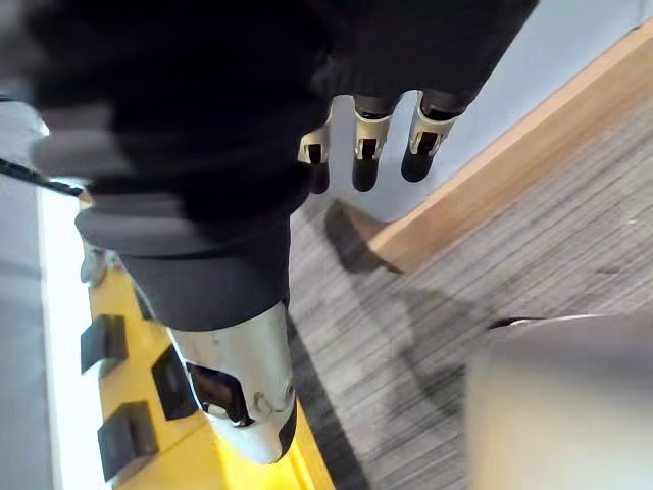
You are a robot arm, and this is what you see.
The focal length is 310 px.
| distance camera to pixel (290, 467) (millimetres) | 461 |
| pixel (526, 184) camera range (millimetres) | 564 |
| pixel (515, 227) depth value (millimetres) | 562 |
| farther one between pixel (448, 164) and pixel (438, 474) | pixel (438, 474) |
